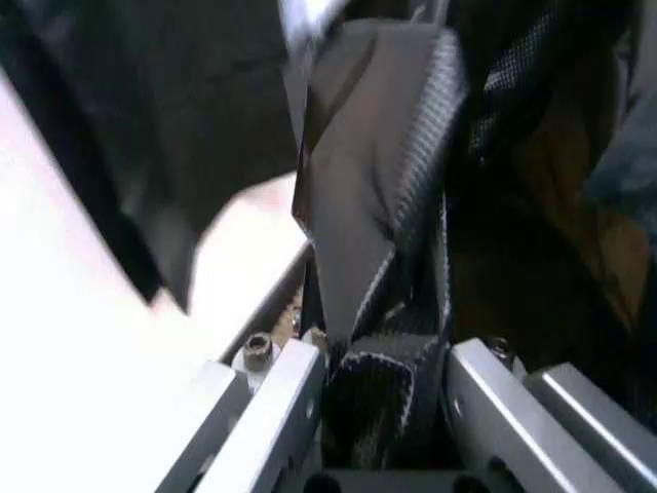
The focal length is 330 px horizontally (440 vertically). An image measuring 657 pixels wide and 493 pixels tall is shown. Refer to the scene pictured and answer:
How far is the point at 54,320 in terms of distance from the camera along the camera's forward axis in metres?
0.287

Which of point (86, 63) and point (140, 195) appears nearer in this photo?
point (86, 63)

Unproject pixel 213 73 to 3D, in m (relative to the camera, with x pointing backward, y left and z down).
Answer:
(-0.314, 0.109, -0.126)

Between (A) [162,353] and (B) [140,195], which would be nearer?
(B) [140,195]

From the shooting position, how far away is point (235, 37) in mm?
320

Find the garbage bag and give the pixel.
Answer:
(385, 277)

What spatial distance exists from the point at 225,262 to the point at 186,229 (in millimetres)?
107

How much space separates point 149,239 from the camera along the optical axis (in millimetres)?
276

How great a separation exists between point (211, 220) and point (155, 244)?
0.088 metres

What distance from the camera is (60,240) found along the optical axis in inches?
10.86

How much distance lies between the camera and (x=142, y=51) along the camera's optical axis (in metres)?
0.252

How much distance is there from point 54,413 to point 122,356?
63 mm

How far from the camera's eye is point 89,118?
218 mm

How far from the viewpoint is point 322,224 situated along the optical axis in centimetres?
10.7

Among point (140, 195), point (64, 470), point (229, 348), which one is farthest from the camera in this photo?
point (229, 348)

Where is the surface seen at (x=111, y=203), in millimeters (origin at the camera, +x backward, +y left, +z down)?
(-289, 189, -30)

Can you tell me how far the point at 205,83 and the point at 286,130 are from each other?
0.104m

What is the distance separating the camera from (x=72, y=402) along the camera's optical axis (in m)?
0.316
